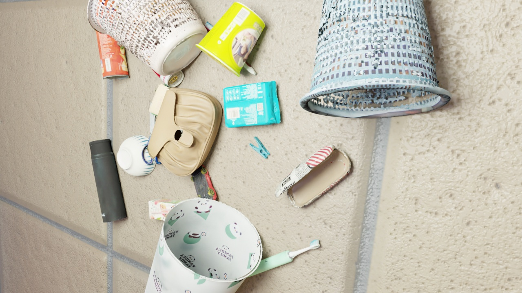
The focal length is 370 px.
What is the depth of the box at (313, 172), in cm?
74.5
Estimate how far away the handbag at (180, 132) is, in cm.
88.4
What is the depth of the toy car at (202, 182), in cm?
93.4
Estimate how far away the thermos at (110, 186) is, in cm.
113.1
